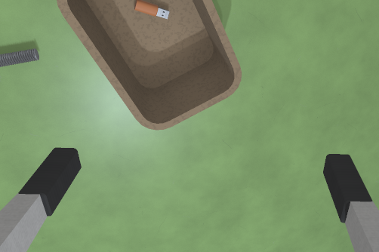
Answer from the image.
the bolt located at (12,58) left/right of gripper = left
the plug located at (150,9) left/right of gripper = left
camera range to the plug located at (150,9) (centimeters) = 33.9
